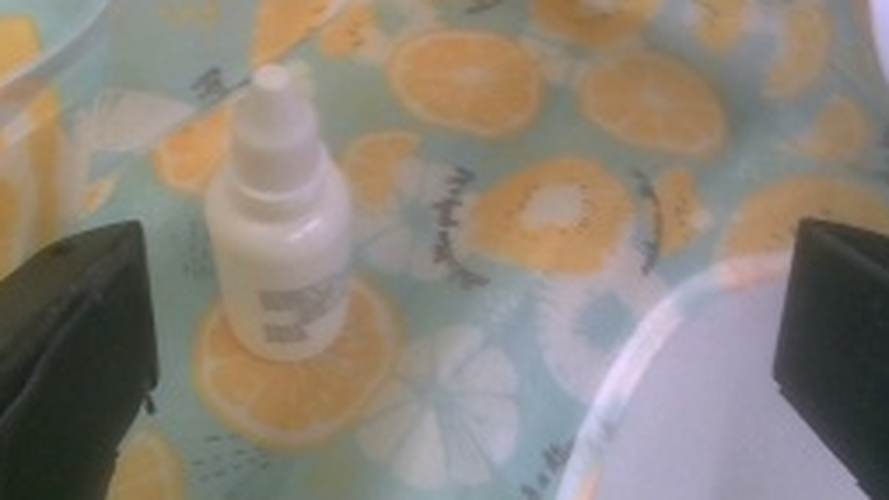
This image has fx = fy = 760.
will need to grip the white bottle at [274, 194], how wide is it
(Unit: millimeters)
28 mm.

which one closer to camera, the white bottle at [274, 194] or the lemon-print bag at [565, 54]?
The white bottle.

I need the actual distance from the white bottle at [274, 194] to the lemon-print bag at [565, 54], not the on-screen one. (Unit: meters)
0.151 m.

